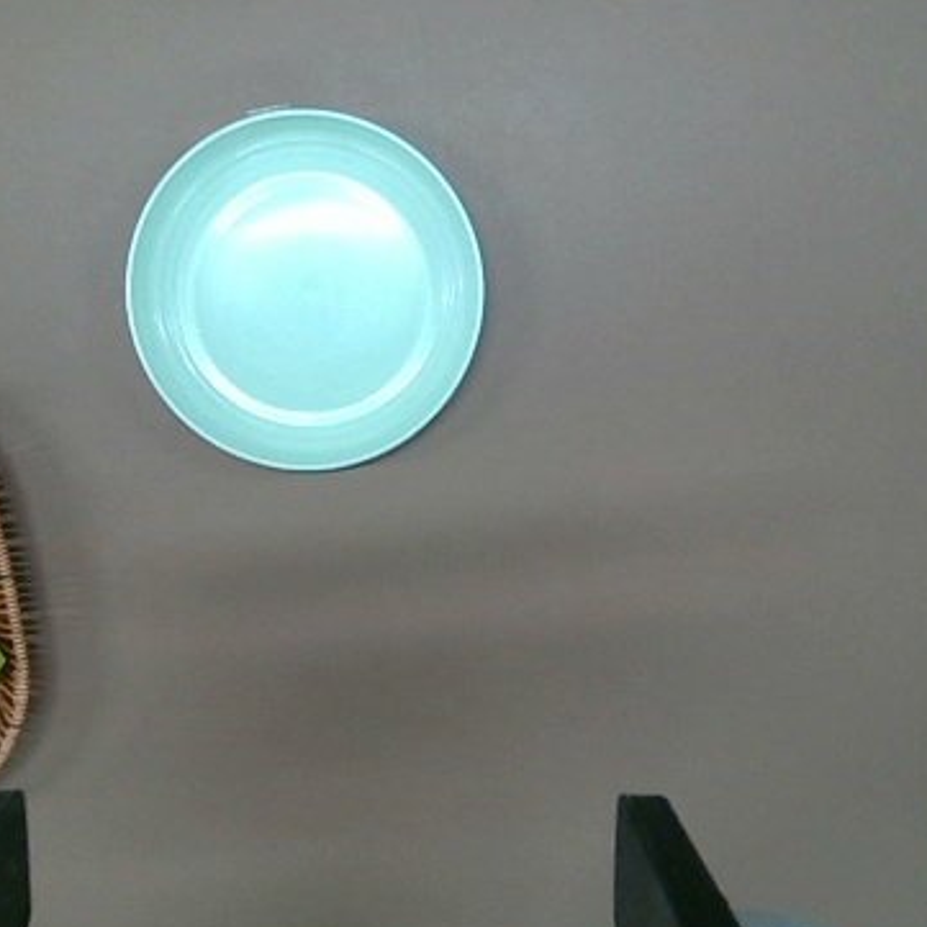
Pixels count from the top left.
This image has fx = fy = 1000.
Find the true width of the pale mint-green plate. No need to be exact.
About 20 cm across.
From this vantage point, how far off is the pale mint-green plate? No need to be exact.
The camera is 57 cm from the pale mint-green plate.
